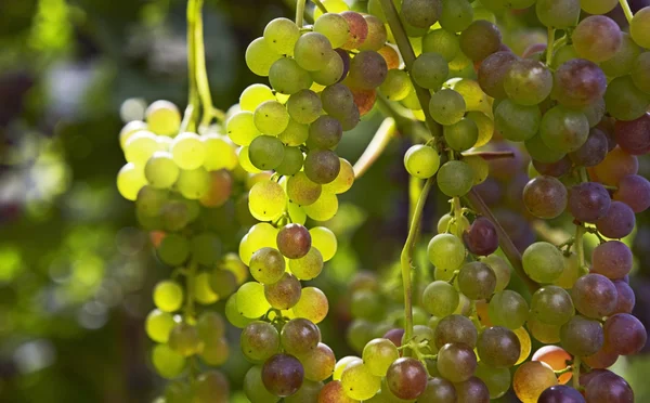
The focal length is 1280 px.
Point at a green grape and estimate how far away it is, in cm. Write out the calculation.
Location: (288, 77)
Opposite edges: (269, 70), (311, 83)
Size in pixels = √((311 - 269)² + (83 - 70)²) = 44 px
Physical size ≈ 1.6 cm
Depth = focal length · physical size / size in pixels = 1280 · 1.6 / 44 = 46.5 cm
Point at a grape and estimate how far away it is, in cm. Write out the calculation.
Location: (545, 197)
Opposite edges: (523, 189), (566, 206)
Size in pixels = √((566 - 523)² + (206 - 189)²) = 46 px
Physical size ≈ 1.7 cm
Depth = focal length · physical size / size in pixels = 1280 · 1.7 / 46 = 47.3 cm
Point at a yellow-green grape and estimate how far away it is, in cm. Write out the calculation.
Location: (267, 200)
Opposite edges: (262, 220), (272, 181)
Size in pixels = √((272 - 262)² + (220 - 181)²) = 40 px
Physical size ≈ 1.5 cm
Depth = focal length · physical size / size in pixels = 1280 · 1.5 / 40 = 48.0 cm
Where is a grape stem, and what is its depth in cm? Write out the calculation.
Location: (408, 257)
Opposite edges: (404, 339), (428, 179)
Size in pixels = √((428 - 404)² + (339 - 179)²) = 162 px
Physical size ≈ 5.8 cm
Depth = focal length · physical size / size in pixels = 1280 · 5.8 / 162 = 45.8 cm
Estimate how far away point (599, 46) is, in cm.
45.1
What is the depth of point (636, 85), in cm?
46.4
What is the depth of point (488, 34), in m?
0.482
